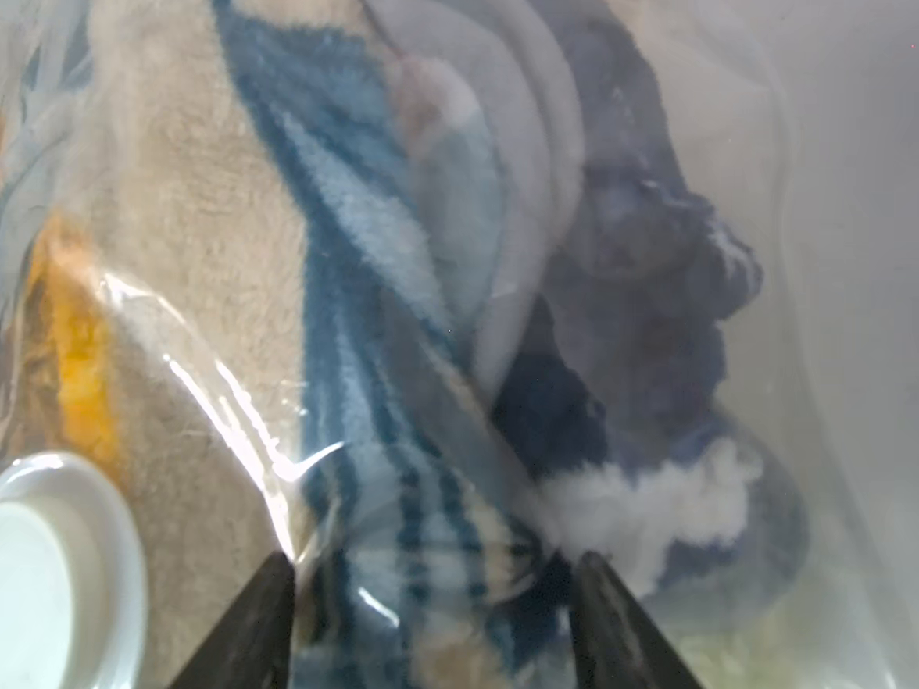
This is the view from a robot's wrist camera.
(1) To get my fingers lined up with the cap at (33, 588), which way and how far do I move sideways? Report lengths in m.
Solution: Roughly 0.068 m to the left for the cap at (33, 588).
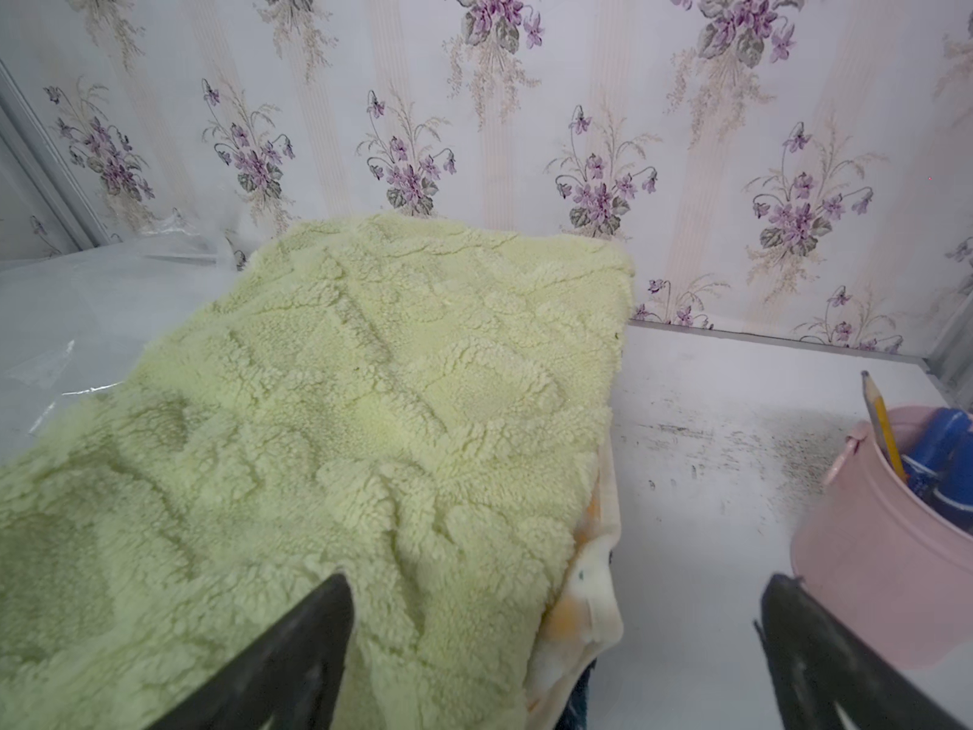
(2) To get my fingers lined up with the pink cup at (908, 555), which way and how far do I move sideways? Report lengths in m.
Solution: Roughly 0.180 m to the right for the pink cup at (908, 555).
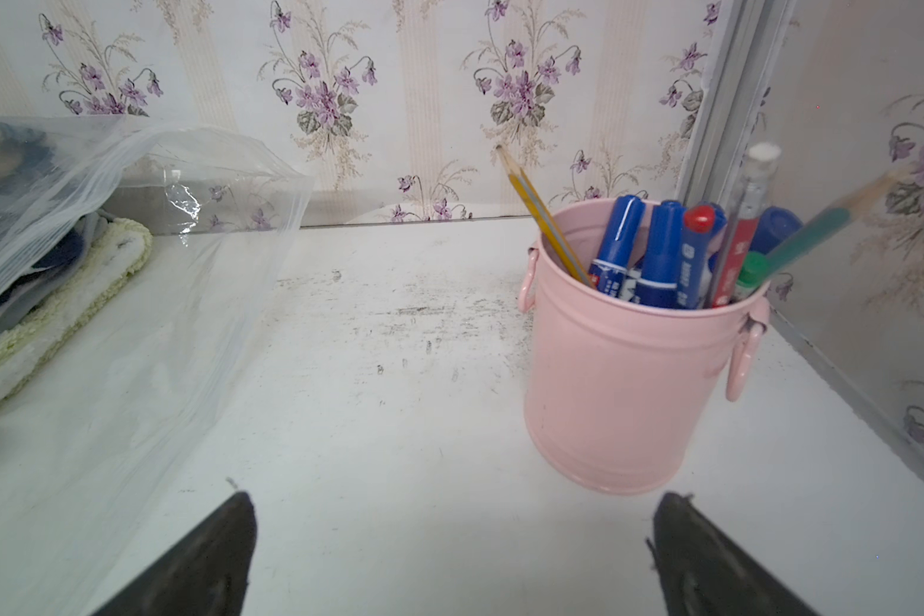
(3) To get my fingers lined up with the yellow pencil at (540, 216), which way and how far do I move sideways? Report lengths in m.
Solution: Roughly 0.044 m to the right for the yellow pencil at (540, 216).
